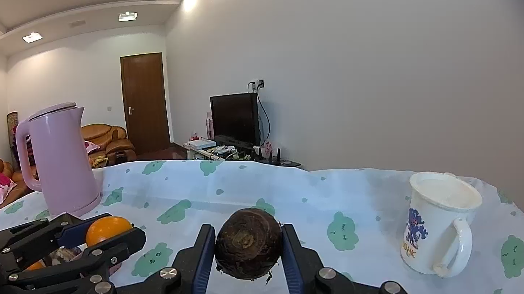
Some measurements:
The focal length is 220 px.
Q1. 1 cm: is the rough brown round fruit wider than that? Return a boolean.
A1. true

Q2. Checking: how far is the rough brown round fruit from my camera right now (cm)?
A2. Looking through the camera, the rough brown round fruit is about 10.4 cm away.

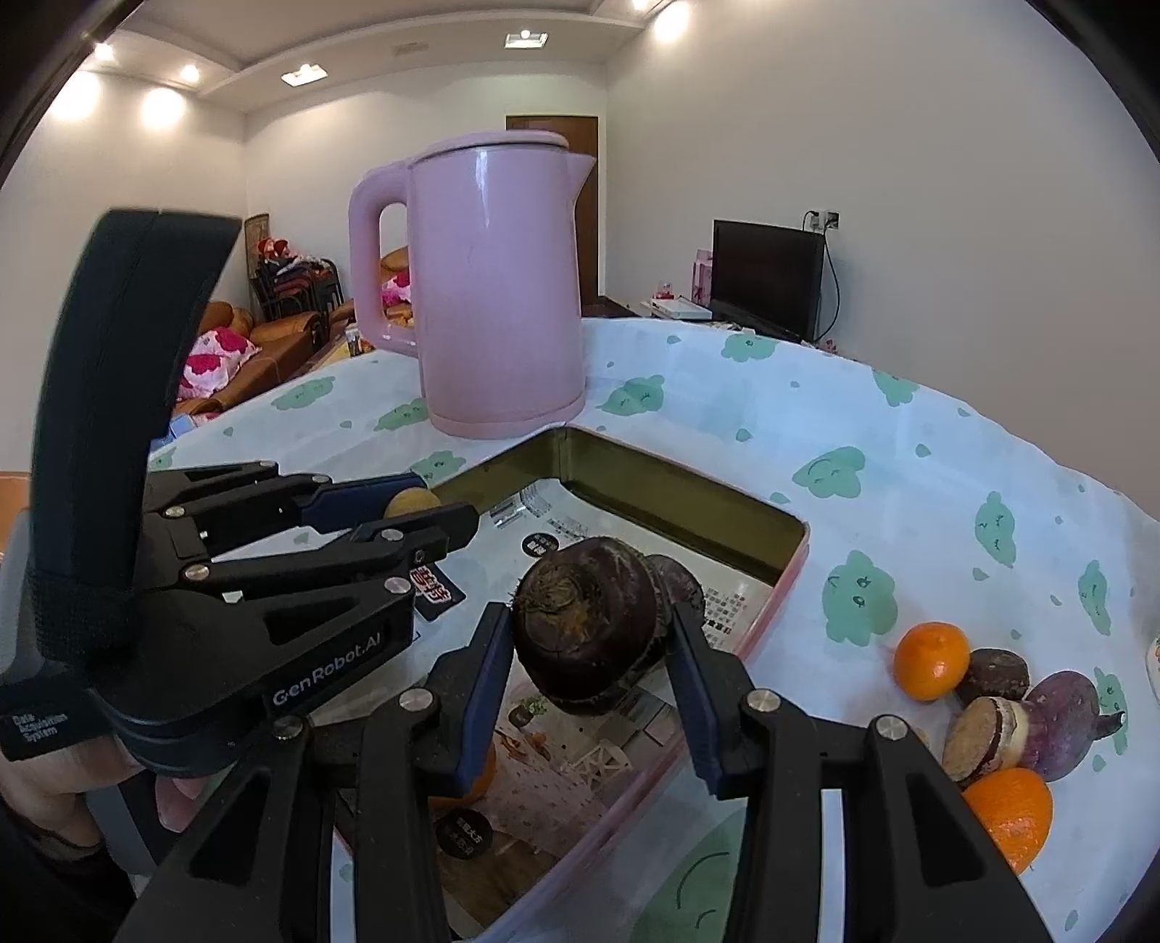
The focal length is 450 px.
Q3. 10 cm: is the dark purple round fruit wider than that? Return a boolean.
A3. false

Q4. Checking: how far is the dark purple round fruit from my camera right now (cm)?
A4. Looking through the camera, the dark purple round fruit is about 9.9 cm away.

